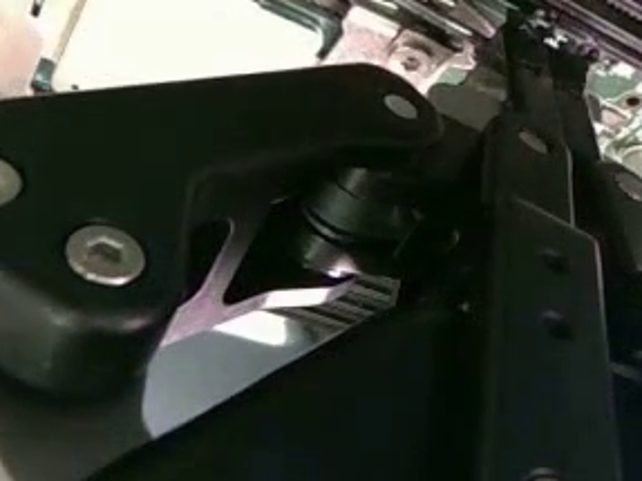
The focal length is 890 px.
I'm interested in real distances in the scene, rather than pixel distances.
How far is it from the point at (640, 267) over to the point at (244, 195)? Tell me briefly.
Estimated: 47 millimeters.
Which of these is closer to the viewer: the point at (244, 195) or the point at (466, 385)? Tell me briefly.
The point at (466, 385) is closer to the camera.
Distance between the point at (334, 16) and the point at (466, 385) please
Tell me briefly.
Straight line: 90 millimeters.
Checking: how far is the point at (14, 410) from my camera right now? Tell me briefly.
It's roughly 76 millimeters from the lens.
What depth does the camera see the point at (640, 267) at? Tell me briefly.
Around 104 millimeters.
